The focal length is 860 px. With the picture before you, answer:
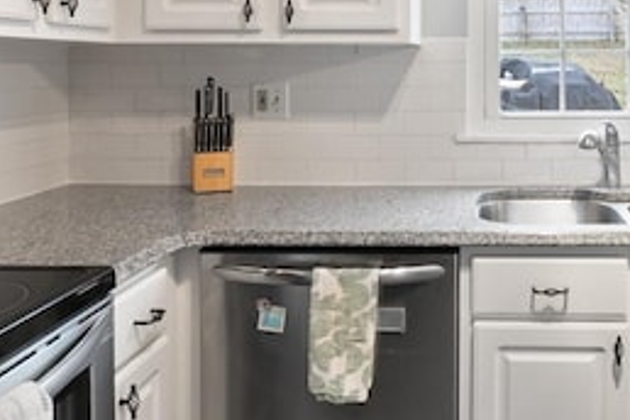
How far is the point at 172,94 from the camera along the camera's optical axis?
3.01 metres

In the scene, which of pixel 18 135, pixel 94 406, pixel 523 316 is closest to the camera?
pixel 94 406

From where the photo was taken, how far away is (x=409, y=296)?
218 centimetres

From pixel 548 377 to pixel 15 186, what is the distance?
1.65 meters

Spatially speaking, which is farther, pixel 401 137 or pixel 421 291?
pixel 401 137

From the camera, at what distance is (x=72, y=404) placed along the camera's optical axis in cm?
175

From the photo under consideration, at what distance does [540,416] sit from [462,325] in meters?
0.30

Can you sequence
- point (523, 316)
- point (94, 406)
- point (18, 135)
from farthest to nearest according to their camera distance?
point (18, 135), point (523, 316), point (94, 406)

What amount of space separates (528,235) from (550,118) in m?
0.86

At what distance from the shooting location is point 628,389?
214 cm

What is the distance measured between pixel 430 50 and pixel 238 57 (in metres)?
0.64

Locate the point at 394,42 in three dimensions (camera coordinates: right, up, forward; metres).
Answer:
(0.23, 0.49, 2.53)

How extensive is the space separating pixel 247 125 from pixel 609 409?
58.4 inches

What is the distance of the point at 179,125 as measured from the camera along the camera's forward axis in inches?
119

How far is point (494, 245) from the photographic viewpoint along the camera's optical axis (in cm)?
213

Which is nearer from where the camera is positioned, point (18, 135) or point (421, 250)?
point (421, 250)

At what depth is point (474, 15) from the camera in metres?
2.80

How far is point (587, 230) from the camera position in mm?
2098

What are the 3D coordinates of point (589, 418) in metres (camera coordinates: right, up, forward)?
(0.69, -0.53, 2.17)

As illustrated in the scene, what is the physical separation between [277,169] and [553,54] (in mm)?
1011

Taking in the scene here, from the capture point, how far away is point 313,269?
219 cm

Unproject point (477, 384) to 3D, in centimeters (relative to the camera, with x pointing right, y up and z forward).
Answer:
(42, -44, 222)

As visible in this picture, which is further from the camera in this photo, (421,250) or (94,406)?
(421,250)
